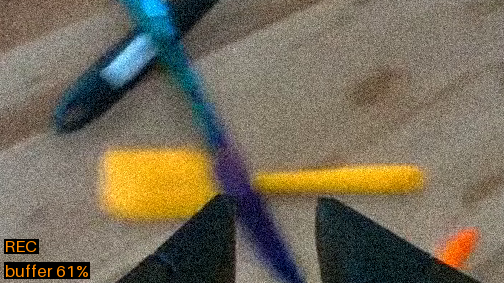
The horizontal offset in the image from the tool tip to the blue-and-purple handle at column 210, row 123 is 2 centimetres left.
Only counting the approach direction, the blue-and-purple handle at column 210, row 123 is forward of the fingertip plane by 15 centimetres.
